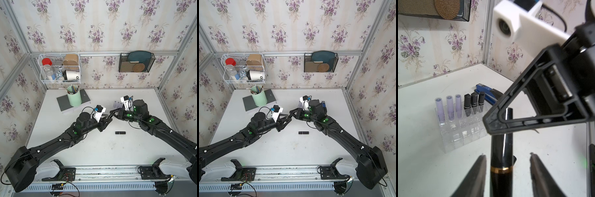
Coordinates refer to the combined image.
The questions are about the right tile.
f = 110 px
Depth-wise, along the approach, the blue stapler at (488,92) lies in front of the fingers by 14.7 inches.
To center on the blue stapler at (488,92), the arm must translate left.
